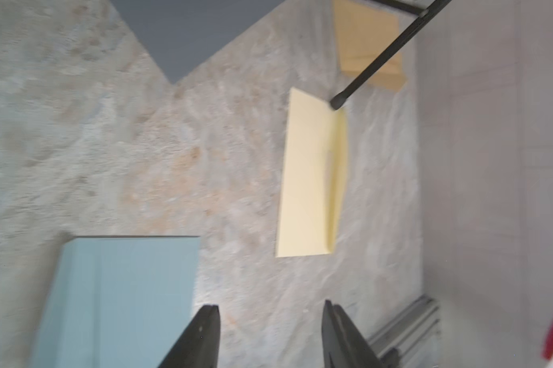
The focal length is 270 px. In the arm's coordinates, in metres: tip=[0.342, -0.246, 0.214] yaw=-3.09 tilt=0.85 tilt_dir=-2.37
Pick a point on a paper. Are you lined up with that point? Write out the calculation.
Paper: pixel (314, 180)
Spot straight below the gripper: (132, 230)
Gap right in the picture ~ 0.241 m
Gap up in the picture ~ 0.040 m
Picture right, in the arm's axes = (cos(yaw), sin(yaw)) = (cos(-3.09), sin(-3.09)) = (-0.999, -0.052)
Picture up, in the arm's axes = (-sin(yaw), cos(yaw)) = (0.052, -0.999)
Move = gap right * picture right + gap up * picture up = 0.241 * (-0.999, -0.052) + 0.040 * (0.052, -0.999) = (-0.239, -0.052) m
New position = tip + move = (0.342, -0.246) + (-0.239, -0.052) = (0.103, -0.298) m
Length of the move = sqrt((-0.239)**2 + (-0.052)**2) = 0.245 m
Lined up (within 0.02 m)? 0.245 >= 0.02, so no
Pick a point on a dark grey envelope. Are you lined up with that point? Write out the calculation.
Dark grey envelope: pixel (189, 5)
Spot straight below the gripper: (132, 230)
Gap right in the picture ~ 0.047 m
Gap up in the picture ~ 0.214 m
Picture right, in the arm's axes = (cos(yaw), sin(yaw)) = (cos(-3.09), sin(-3.09)) = (-0.999, -0.052)
Picture up, in the arm's axes = (-sin(yaw), cos(yaw)) = (0.052, -0.999)
Move = gap right * picture right + gap up * picture up = 0.047 * (-0.999, -0.052) + 0.214 * (0.052, -0.999) = (-0.036, -0.216) m
New position = tip + move = (0.342, -0.246) + (-0.036, -0.216) = (0.306, -0.462) m
Length of the move = sqrt((-0.036)**2 + (-0.216)**2) = 0.219 m
Lined up (within 0.02 m)? 0.219 >= 0.02, so no
